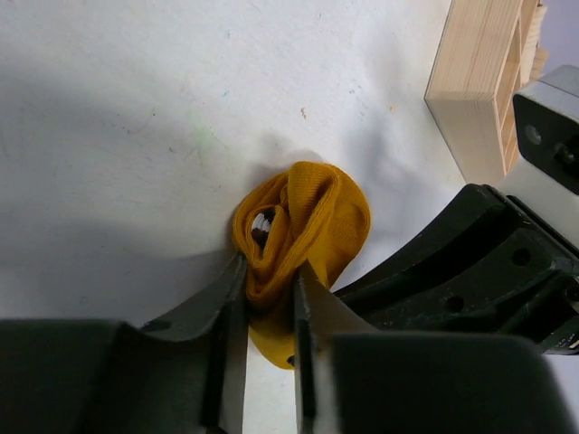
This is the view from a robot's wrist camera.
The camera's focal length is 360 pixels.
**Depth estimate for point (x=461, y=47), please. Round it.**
29 centimeters or so.

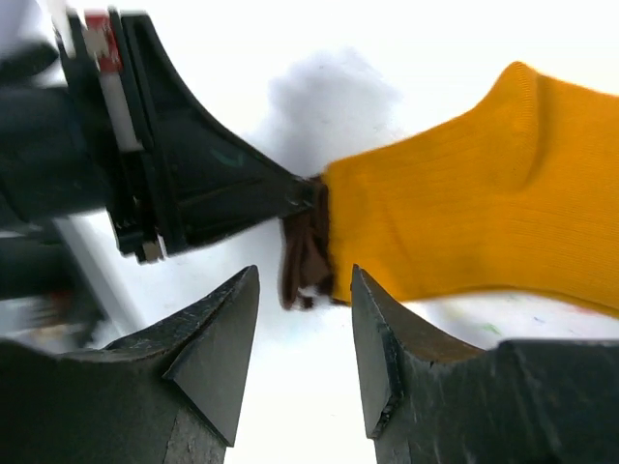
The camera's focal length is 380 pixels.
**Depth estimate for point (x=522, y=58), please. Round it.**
17 centimeters or so.

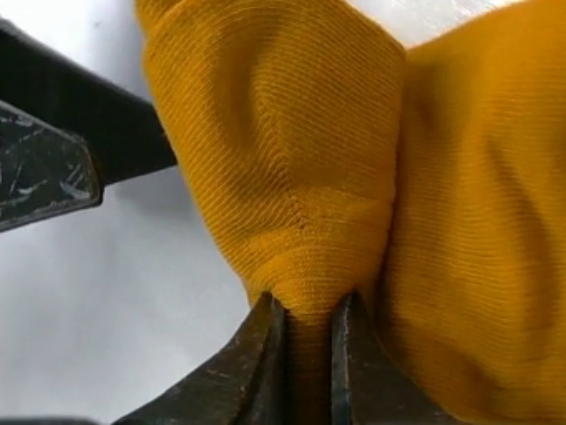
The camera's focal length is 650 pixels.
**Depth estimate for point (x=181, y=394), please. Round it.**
9 centimeters or so.

